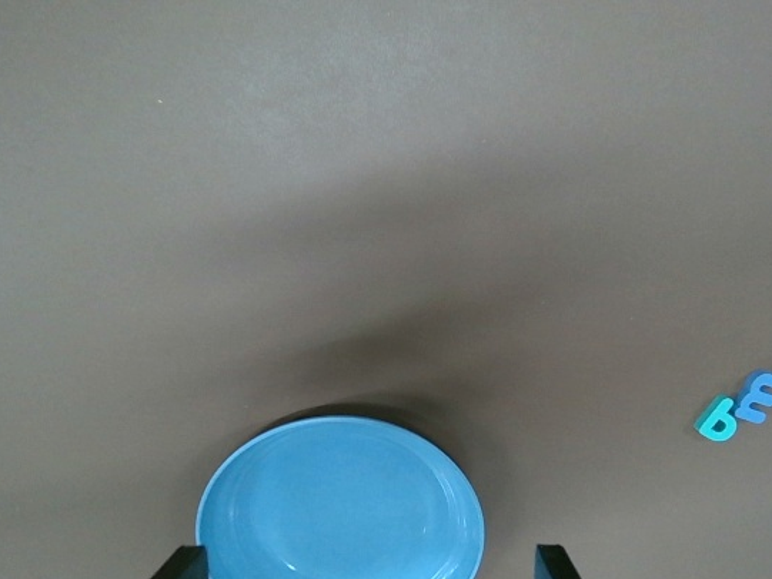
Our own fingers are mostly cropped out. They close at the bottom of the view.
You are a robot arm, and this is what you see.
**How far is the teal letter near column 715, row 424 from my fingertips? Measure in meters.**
0.318 m

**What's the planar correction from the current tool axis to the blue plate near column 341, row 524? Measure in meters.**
Left 0.038 m, down 0.085 m

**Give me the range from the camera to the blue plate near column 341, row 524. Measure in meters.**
0.399 m

